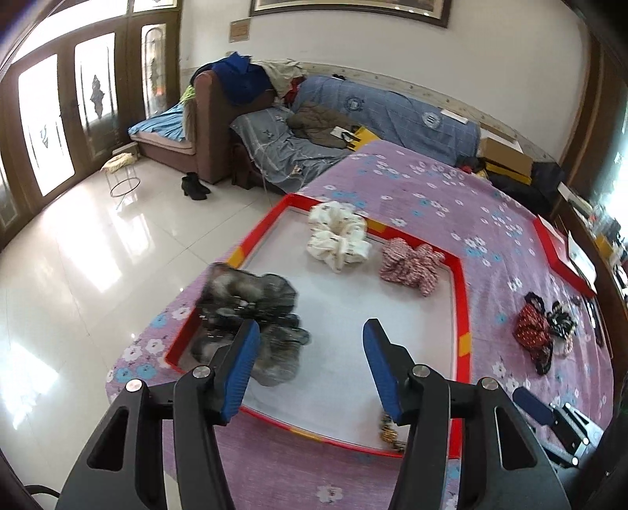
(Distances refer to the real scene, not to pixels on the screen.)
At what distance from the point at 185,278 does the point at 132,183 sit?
149.7 centimetres

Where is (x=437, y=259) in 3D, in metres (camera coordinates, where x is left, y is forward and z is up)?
(-0.159, 0.279, 0.005)

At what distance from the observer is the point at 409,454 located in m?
0.043

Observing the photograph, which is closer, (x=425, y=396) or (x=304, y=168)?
(x=425, y=396)

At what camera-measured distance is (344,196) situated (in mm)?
407

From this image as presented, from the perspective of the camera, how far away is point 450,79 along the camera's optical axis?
46.68 inches

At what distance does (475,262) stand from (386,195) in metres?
0.210

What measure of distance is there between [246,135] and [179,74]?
7.979 ft

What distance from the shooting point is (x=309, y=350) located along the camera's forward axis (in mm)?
211

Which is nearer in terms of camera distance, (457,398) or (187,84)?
(457,398)

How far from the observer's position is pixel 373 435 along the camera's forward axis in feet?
0.534

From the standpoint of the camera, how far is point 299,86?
1614 millimetres

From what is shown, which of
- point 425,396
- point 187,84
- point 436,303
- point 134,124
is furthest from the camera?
point 187,84

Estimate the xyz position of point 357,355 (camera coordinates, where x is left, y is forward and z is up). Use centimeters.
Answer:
(-4.2, 21.4, -8.7)

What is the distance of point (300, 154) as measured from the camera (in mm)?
1360

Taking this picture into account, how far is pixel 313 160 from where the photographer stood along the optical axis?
1.332 meters

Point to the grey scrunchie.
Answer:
(251, 314)

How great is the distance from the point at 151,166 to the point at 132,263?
4.639ft
